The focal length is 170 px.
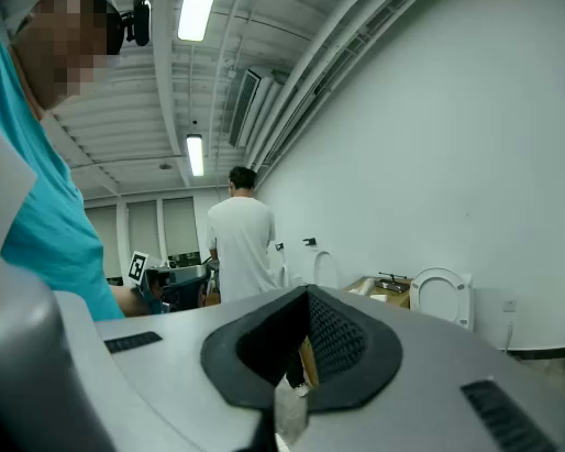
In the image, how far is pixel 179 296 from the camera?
0.30 metres

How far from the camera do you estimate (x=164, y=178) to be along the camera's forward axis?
3298 mm

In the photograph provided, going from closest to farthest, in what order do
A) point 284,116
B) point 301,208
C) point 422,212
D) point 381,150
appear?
point 422,212 < point 381,150 < point 284,116 < point 301,208

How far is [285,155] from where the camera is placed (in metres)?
2.60

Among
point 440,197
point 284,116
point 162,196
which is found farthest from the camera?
point 162,196

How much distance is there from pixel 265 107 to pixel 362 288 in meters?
2.08

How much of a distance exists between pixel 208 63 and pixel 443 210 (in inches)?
94.73

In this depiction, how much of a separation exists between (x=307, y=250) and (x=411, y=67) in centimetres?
241.1

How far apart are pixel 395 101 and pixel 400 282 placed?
1.40 meters

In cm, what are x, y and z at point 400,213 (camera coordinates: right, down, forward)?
(88.9, -7.2, 105.6)

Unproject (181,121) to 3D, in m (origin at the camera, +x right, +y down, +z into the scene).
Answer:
(-1.451, -1.387, 1.884)

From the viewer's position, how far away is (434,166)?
751 millimetres

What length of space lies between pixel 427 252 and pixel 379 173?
718 mm

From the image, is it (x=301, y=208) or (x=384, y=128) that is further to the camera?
(x=301, y=208)

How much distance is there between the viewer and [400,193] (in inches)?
40.30

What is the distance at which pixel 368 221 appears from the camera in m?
1.35

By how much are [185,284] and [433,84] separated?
1.56 meters

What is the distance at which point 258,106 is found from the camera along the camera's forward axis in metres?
1.65

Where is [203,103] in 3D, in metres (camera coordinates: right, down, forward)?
(-1.049, -1.491, 1.688)

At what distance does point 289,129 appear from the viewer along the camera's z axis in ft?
6.93

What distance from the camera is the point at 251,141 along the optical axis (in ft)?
7.52

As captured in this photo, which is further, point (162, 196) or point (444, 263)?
point (162, 196)

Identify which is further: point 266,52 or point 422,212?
point 266,52
